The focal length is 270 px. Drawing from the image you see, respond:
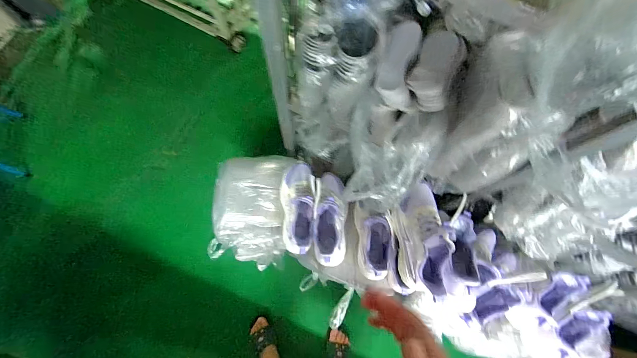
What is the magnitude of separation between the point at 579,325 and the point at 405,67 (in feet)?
2.747

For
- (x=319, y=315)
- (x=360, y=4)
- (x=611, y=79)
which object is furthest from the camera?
(x=319, y=315)

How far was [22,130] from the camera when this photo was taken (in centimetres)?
130.1

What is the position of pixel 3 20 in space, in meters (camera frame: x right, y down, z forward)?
(-1.585, -0.800, 1.385)

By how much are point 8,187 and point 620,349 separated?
8.641 ft

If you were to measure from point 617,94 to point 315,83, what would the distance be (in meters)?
0.431

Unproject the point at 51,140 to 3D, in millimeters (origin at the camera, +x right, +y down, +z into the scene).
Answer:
(-1300, -186, 1338)

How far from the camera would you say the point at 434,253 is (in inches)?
26.65

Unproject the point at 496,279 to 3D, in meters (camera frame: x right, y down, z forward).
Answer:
(0.448, 0.253, 0.691)

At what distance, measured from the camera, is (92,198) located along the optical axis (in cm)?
139.6

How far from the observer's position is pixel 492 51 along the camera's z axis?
0.468m

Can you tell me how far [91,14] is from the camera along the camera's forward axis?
4.738 feet

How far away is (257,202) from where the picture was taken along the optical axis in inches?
33.80

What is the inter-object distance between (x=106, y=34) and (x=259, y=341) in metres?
1.736

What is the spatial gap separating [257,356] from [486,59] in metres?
1.165

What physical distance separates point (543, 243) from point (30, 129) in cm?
202.5

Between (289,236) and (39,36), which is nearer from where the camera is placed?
(289,236)

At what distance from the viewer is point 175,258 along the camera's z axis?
162.1 centimetres

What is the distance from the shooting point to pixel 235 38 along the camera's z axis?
1378mm

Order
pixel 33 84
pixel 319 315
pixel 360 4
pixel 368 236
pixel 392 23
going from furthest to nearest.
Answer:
pixel 33 84, pixel 319 315, pixel 368 236, pixel 392 23, pixel 360 4

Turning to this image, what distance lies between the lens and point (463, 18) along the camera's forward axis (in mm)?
629

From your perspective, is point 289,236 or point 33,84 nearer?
point 289,236
